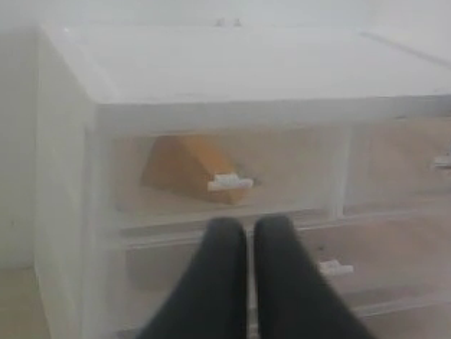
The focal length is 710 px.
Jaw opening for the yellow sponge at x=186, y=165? 3.9 cm
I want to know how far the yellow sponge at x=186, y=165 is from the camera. 44.1 cm
